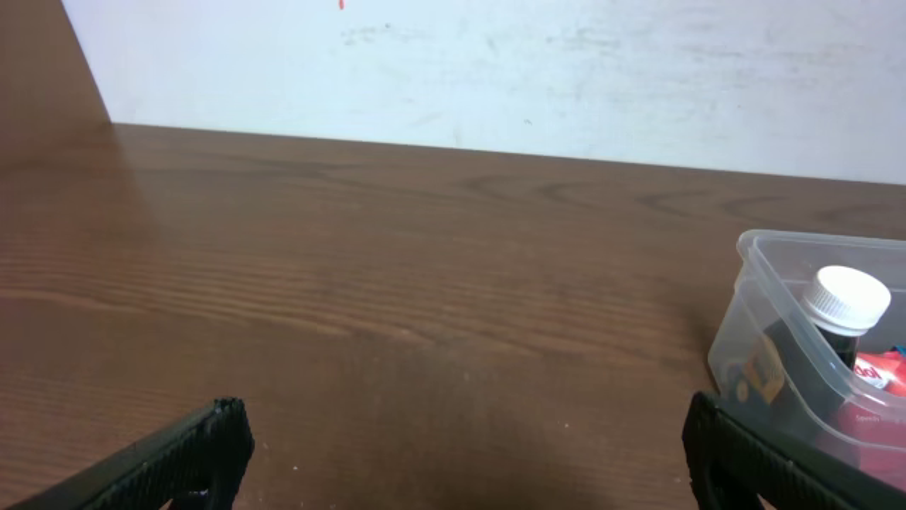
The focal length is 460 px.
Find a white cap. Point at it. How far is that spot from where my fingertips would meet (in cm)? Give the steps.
Where the fingertips would meet: at (452, 418), depth ≈ 9.5 cm
White cap: at (844, 296), depth ≈ 20.1 cm
Ahead = object depth − fingertip depth = 20.1 − 9.5 = 10.6 cm
Right of the fingertips ≈ 17.2 cm
Down from the fingertips ≈ -1.6 cm
Total distance = √(ahead² + right² + down²) = √(10.6² + 17.2² + (-1.6)²) = 20.3 cm
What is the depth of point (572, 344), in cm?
33.2
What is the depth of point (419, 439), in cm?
26.6
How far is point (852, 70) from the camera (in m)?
0.499
